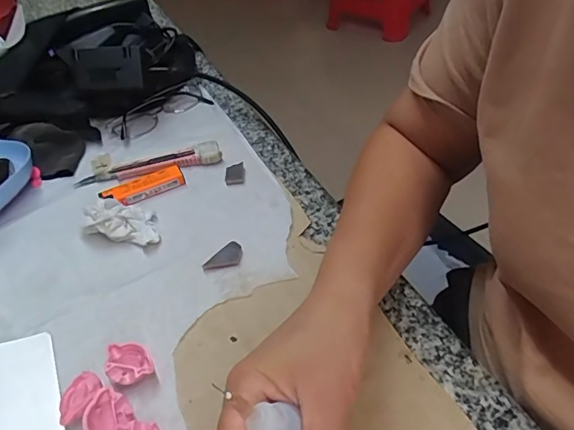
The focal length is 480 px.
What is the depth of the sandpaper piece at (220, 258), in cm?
39.2
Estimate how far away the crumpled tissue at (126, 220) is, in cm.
42.7
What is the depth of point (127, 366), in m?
0.321
